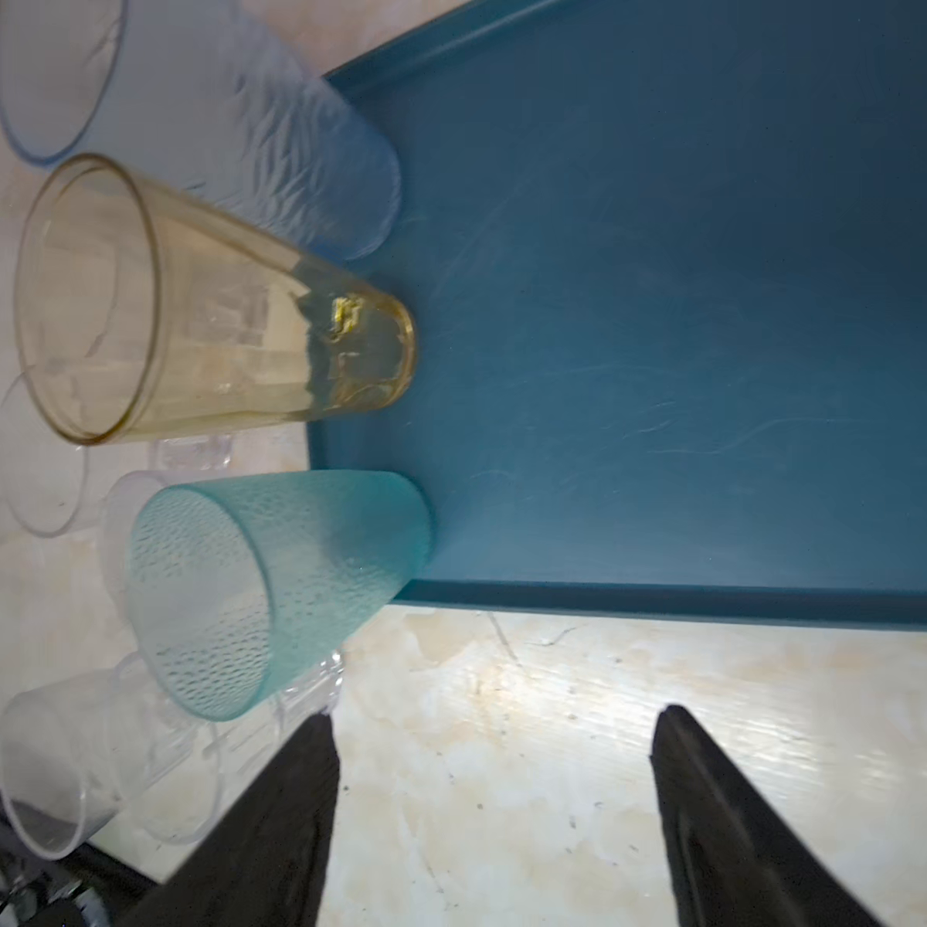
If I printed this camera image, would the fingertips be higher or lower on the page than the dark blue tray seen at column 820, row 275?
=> In the camera image, the fingertips appear lower than the dark blue tray seen at column 820, row 275.
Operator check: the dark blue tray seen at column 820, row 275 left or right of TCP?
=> Easy: right.
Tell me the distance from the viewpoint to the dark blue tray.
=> About 20.2 cm from the camera.
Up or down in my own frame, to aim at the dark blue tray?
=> Camera frame says up.
